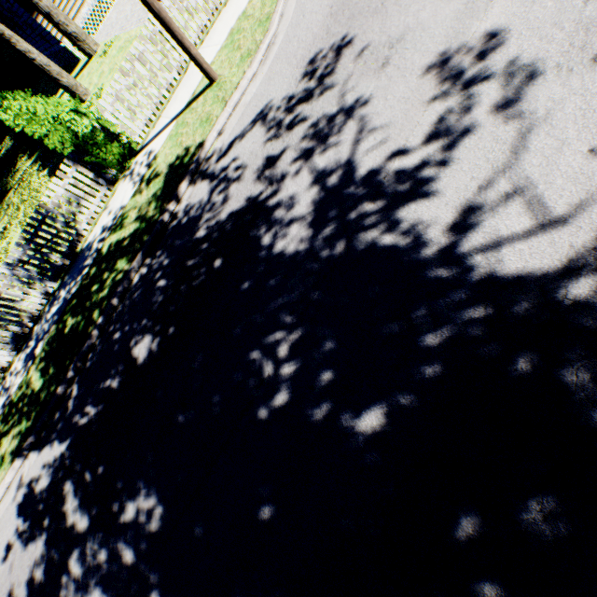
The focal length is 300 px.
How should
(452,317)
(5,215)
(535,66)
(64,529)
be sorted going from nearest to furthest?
(452,317), (535,66), (64,529), (5,215)

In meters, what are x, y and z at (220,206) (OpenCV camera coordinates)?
(-1.46, -1.72, 5.60)

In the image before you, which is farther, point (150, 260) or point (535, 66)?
point (150, 260)

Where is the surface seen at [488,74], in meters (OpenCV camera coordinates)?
(2.23, -2.63, 3.50)

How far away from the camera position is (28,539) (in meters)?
5.53

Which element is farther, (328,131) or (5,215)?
(5,215)

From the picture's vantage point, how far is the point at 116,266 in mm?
6895

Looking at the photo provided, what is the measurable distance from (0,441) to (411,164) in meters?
10.7

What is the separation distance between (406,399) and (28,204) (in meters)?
18.4

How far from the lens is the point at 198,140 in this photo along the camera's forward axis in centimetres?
668

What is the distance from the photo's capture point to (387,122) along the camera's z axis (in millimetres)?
4078

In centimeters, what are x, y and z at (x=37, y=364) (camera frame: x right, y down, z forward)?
(-657, 166, 752)

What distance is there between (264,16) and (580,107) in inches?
278

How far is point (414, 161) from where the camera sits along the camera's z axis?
12.0 feet

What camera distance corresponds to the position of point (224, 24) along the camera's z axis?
7973mm

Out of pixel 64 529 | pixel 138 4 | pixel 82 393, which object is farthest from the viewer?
pixel 138 4

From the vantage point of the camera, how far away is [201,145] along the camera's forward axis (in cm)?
652

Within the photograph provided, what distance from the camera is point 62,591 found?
460 cm

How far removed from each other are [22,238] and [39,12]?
15938 millimetres

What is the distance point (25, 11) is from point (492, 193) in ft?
85.0

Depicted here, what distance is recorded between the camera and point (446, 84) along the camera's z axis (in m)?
3.76

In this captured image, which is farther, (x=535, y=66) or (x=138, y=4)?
(x=138, y=4)

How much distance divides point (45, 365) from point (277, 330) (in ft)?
22.5
